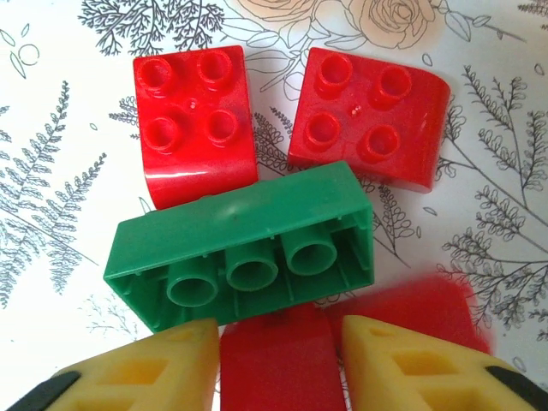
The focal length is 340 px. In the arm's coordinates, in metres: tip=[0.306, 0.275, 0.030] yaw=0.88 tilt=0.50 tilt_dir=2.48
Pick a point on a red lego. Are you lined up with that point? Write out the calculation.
Red lego: pixel (193, 98)
Spot straight below the gripper: (280, 332)
Error right in the picture ≈ -0.023 m
Error up in the picture ≈ 0.065 m
Picture right, in the arm's axes = (cos(yaw), sin(yaw)) = (cos(0.88), sin(0.88)) = (0.637, 0.771)
Picture up, in the arm's axes = (-sin(yaw), cos(yaw)) = (-0.771, 0.637)
Move = error right * picture right + error up * picture up = -0.023 * (0.637, 0.771) + 0.065 * (-0.771, 0.637) = (-0.065, 0.024) m
Target = tip + move = (0.306, 0.275) + (-0.065, 0.024) = (0.241, 0.299) m
Length of the move = sqrt((-0.065)^2 + 0.024^2) = 0.069 m
Lined up (within 0.02 m)? 0.069 >= 0.02, so no
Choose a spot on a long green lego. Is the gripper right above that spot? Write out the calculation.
Long green lego: pixel (265, 247)
Spot straight below the gripper: (280, 332)
Error right in the picture ≈ -0.003 m
Error up in the picture ≈ 0.024 m
Picture right, in the arm's axes = (cos(yaw), sin(yaw)) = (cos(0.88), sin(0.88)) = (0.637, 0.771)
Picture up, in the arm's axes = (-sin(yaw), cos(yaw)) = (-0.771, 0.637)
Move = error right * picture right + error up * picture up = -0.003 * (0.637, 0.771) + 0.024 * (-0.771, 0.637) = (-0.020, 0.013) m
Target = tip + move = (0.306, 0.275) + (-0.020, 0.013) = (0.286, 0.288) m
Length of the move = sqrt((-0.020)^2 + 0.013^2) = 0.024 m
Lined up (within 0.02 m)? 0.024 >= 0.02, so no
